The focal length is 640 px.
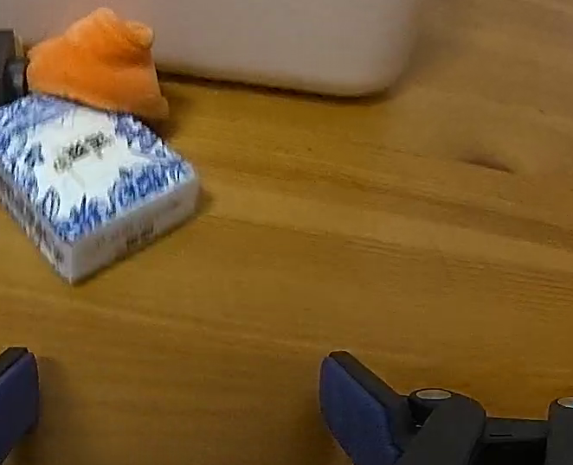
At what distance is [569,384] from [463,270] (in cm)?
5.2

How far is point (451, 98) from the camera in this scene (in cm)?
27.9

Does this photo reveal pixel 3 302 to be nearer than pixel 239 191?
Yes

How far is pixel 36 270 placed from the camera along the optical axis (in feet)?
0.59

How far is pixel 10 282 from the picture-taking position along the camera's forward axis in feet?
0.57

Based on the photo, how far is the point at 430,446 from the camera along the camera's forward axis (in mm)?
83

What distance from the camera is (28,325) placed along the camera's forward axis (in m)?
0.17

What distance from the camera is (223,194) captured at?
0.21 m

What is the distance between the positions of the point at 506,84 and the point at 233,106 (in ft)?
0.46

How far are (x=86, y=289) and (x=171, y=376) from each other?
37mm

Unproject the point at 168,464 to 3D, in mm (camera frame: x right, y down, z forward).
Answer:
(-28, 57, 149)

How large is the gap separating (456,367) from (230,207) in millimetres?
88

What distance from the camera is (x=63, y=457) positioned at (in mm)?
145

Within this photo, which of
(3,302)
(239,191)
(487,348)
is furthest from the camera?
(239,191)

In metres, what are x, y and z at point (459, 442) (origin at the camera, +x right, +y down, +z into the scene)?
(0.025, 0.029, 0.085)

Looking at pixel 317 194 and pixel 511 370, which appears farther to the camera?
pixel 317 194

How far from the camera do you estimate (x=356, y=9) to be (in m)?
0.22

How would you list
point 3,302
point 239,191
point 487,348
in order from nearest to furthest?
point 3,302 < point 487,348 < point 239,191

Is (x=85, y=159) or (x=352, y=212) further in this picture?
(x=352, y=212)

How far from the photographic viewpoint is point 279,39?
23.0 centimetres

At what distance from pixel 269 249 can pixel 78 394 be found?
7.5 cm

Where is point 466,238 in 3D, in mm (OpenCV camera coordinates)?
(63, 2, 221)
